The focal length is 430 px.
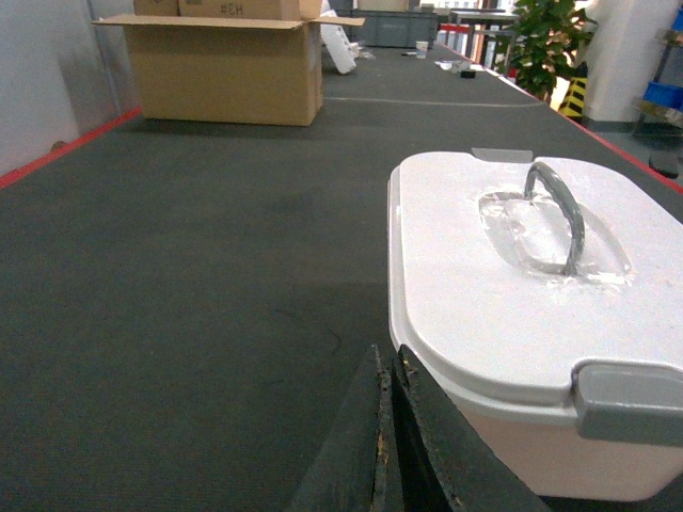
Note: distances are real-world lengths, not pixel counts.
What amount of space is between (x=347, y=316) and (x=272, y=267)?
142 mm

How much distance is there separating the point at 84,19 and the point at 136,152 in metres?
0.413

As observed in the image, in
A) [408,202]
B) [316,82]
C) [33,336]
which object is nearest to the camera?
[408,202]

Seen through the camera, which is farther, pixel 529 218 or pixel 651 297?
pixel 529 218

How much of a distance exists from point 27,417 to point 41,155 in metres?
0.781

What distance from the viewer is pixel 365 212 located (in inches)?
28.31

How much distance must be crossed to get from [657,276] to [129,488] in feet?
1.335

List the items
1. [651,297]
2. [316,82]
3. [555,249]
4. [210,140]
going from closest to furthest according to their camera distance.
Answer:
[651,297], [555,249], [210,140], [316,82]

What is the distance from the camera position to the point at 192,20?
3.181 feet

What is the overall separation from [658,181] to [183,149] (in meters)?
1.035

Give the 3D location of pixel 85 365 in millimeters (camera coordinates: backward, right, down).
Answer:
(-417, -259, 99)

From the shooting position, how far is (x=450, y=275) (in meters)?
0.279

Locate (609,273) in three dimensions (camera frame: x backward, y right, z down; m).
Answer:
(-0.284, 0.174, 0.006)

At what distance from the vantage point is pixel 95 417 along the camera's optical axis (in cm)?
36.8

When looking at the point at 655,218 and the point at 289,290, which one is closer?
the point at 655,218

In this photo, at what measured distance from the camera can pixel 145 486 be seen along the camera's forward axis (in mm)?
321

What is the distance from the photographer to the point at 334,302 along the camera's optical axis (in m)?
0.509

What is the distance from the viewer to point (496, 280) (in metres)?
0.275

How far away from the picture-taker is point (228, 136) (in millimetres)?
1065

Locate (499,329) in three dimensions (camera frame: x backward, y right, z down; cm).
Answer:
(-23.6, 8.3, 3.6)

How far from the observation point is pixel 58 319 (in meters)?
0.472

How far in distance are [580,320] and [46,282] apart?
58.6 cm

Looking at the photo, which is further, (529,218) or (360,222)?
(360,222)
